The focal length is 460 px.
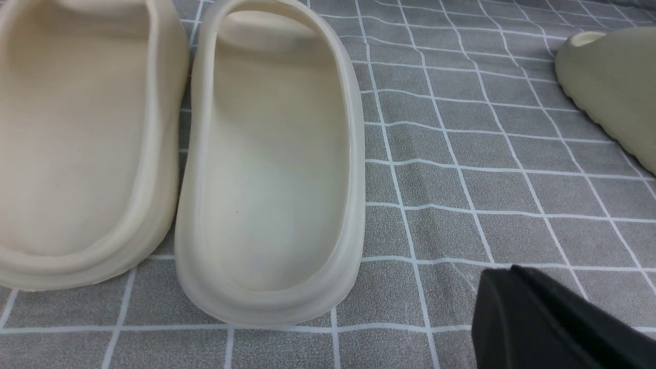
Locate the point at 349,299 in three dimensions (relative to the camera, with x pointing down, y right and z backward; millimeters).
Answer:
(54, 10, -230)

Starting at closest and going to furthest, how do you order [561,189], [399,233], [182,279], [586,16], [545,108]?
[182,279] → [399,233] → [561,189] → [545,108] → [586,16]

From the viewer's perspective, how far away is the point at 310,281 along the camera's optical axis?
205 millimetres

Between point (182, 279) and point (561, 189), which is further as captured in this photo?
point (561, 189)

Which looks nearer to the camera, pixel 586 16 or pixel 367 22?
pixel 367 22

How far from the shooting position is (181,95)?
0.29 m

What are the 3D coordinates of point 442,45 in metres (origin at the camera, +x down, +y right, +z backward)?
(-0.135, 0.105, -0.433)

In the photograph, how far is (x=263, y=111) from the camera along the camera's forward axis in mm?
291

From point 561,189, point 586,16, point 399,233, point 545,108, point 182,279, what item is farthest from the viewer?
point 586,16

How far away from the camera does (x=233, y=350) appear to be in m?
0.20

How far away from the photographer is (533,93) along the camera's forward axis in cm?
40.1

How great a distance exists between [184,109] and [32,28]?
0.10 metres

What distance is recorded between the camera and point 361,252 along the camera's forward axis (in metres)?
0.24

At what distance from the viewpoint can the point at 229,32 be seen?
30.2cm

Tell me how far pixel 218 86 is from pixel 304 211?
104 millimetres

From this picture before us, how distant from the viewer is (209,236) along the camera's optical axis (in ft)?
0.70

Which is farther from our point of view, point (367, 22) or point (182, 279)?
point (367, 22)

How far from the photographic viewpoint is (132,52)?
0.31 metres

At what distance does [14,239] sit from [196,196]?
8.6 cm

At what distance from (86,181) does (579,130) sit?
355 millimetres

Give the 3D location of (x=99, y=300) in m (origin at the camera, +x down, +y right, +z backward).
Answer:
(0.050, -0.104, -0.211)

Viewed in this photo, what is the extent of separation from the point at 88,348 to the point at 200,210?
0.238 feet

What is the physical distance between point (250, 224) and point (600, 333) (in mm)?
172
